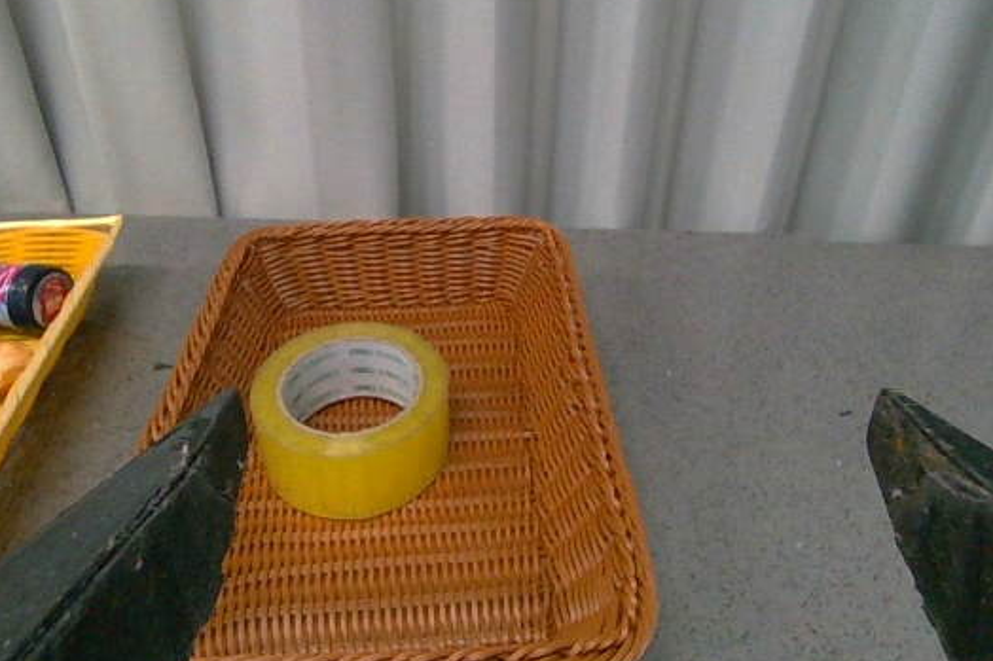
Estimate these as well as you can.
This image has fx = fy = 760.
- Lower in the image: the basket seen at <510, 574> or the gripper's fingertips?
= the basket seen at <510, 574>
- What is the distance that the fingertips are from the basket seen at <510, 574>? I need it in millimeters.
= 324
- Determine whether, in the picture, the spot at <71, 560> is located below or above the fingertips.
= below
